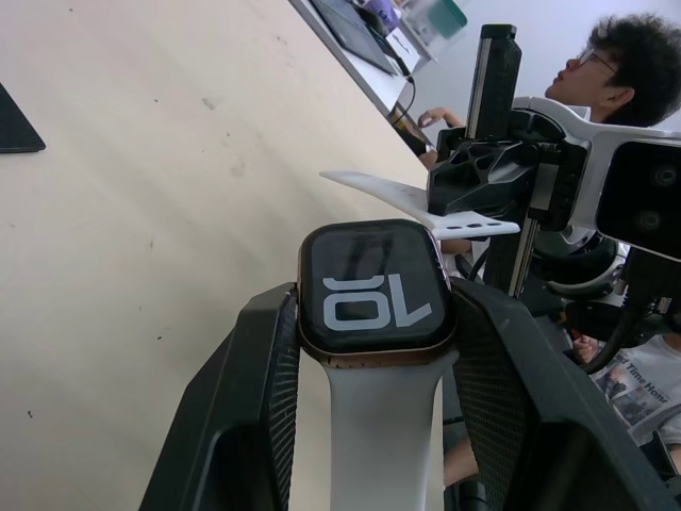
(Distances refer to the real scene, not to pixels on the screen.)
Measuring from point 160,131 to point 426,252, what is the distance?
175 millimetres

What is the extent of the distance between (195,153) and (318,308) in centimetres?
17.1

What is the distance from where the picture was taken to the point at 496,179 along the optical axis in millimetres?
148

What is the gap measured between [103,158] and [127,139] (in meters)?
0.021

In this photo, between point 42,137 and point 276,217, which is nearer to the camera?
point 42,137

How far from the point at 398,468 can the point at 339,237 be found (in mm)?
55

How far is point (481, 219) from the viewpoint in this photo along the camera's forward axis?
0.130m

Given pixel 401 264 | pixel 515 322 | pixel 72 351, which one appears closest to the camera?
pixel 515 322

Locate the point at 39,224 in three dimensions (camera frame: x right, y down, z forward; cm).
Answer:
(-10.3, -1.1, 14.3)

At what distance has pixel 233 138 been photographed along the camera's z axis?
0.876 feet

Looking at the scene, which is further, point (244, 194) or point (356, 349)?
point (244, 194)

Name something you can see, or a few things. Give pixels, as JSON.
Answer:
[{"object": "holed strap", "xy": [420, 202]}]

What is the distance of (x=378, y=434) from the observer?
0.299 ft

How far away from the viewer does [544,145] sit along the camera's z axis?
0.165 meters

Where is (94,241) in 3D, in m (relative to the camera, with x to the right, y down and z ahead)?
(-0.091, -0.006, 0.155)

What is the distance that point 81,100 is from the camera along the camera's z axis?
0.188m

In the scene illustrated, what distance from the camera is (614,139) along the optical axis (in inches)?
6.16

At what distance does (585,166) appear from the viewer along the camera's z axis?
0.164 m
